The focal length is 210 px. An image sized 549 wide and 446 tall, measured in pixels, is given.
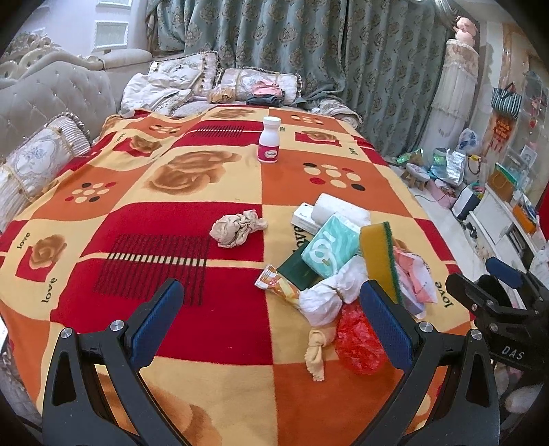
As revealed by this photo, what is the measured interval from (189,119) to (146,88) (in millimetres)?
787

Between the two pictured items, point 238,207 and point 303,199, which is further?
point 303,199

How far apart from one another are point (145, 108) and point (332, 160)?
1219 millimetres

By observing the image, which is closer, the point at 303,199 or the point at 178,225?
the point at 178,225

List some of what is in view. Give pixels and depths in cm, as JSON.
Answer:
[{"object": "snack wrapper", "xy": [278, 285], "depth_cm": 23.4}, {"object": "blanket", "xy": [192, 388], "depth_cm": 14.8}]

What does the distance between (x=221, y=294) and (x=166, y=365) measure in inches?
4.22

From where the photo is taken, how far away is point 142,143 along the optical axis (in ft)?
2.004

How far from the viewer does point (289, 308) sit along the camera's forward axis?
9.13 inches

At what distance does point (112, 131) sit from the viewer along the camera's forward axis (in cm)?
63.1

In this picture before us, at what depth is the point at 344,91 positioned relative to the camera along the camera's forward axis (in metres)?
1.594

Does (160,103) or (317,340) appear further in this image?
(160,103)

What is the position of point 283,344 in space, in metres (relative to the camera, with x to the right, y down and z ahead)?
(0.013, 0.127, 0.198)

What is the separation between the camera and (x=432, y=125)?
5.399 feet

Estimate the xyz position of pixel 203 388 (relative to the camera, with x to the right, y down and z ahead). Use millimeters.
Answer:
(-65, 158, 151)

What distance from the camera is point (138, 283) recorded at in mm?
223

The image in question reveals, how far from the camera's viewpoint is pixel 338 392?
6.24 inches

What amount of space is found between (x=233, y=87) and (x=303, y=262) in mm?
1536

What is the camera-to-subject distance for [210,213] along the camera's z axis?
1.097 feet
